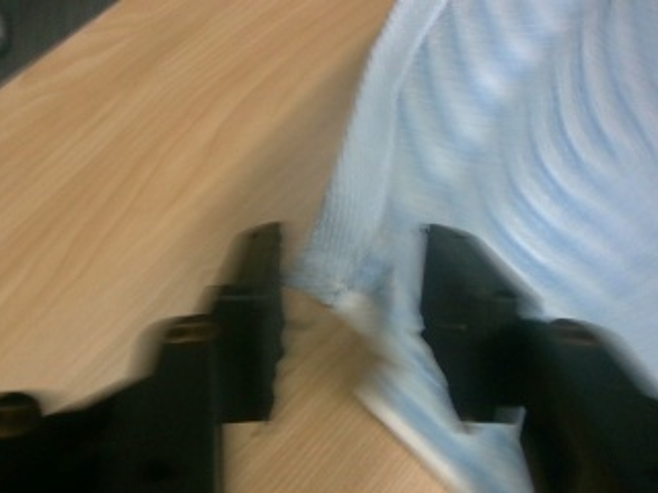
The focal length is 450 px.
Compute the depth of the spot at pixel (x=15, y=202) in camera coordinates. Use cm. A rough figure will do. 25
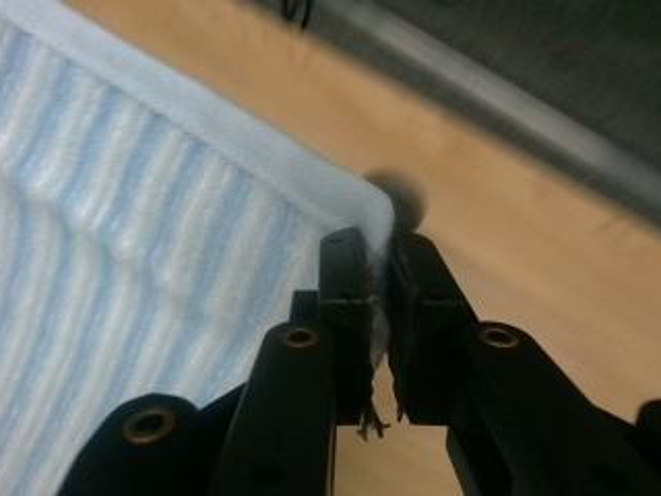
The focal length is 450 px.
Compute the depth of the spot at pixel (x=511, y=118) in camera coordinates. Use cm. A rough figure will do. 111
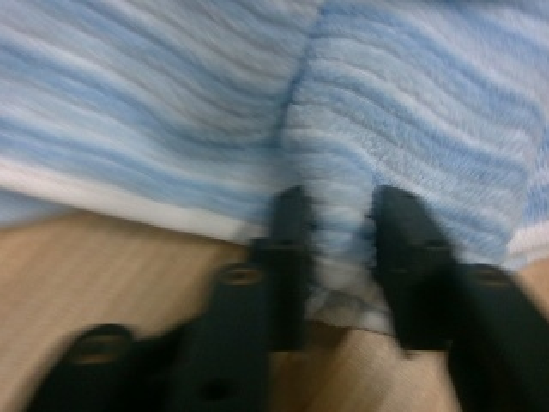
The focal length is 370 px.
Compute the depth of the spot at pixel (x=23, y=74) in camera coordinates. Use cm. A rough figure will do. 11
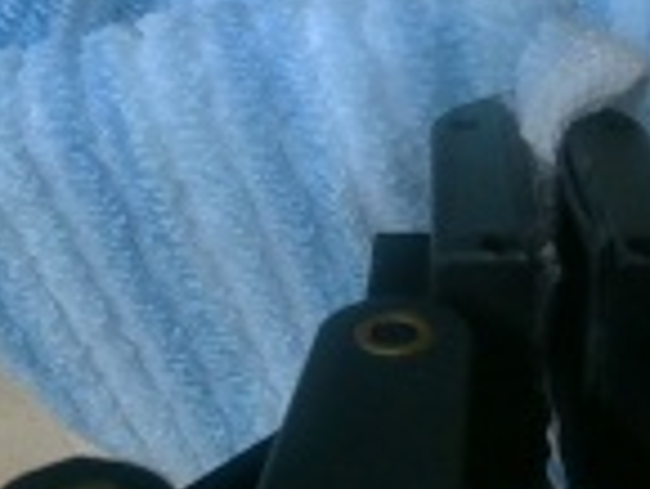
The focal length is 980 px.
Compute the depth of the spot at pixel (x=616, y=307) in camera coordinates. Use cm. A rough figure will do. 8
